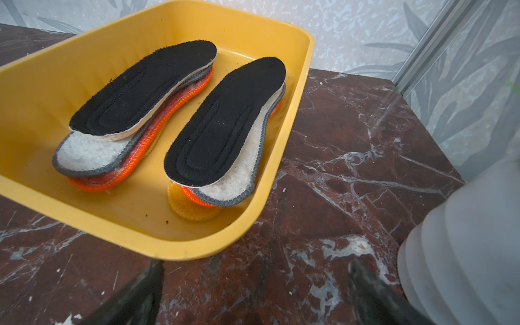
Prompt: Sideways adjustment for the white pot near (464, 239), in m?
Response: right by 0.123 m

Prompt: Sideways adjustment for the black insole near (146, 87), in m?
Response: left by 0.128 m

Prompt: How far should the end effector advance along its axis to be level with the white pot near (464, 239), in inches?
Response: around 0.6 in

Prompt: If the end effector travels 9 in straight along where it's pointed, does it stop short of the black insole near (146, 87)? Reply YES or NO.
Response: NO

